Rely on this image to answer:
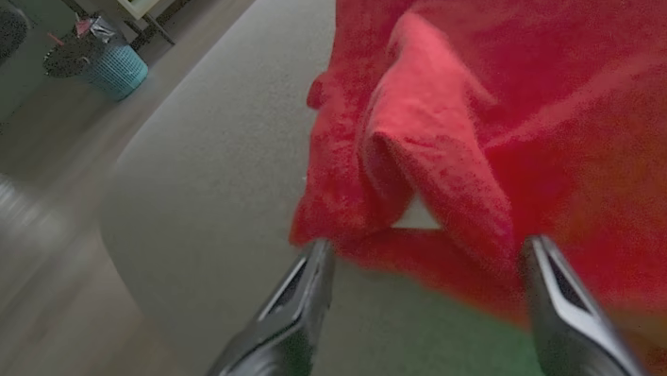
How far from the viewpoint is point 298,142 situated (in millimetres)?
227

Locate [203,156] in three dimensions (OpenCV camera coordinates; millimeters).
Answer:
(-70, -18, 276)

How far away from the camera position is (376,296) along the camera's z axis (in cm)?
15.9

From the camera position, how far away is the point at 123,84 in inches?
68.31

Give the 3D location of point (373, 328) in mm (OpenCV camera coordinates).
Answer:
(13, 46, 155)

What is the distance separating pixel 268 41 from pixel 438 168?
22.9 cm

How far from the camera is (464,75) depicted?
0.126 m

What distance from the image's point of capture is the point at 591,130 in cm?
9.8

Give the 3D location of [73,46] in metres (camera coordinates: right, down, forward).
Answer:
(-0.845, -0.466, 1.685)

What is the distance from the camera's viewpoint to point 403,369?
14.2 centimetres

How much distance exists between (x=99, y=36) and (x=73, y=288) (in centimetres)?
90.5

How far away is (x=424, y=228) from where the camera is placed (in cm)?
13.9

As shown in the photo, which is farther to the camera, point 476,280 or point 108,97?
point 108,97

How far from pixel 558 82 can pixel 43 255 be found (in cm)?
151.6

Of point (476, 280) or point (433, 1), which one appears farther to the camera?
point (433, 1)

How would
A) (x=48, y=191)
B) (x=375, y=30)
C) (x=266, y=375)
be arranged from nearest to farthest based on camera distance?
(x=266, y=375)
(x=375, y=30)
(x=48, y=191)

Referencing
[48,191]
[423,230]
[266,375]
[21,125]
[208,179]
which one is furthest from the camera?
[21,125]

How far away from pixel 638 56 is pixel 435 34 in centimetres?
6.2

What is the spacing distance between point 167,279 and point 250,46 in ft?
0.513

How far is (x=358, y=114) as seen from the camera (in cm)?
15.9

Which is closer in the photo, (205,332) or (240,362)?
(240,362)

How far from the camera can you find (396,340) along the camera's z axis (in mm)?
147

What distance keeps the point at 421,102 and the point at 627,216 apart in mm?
57
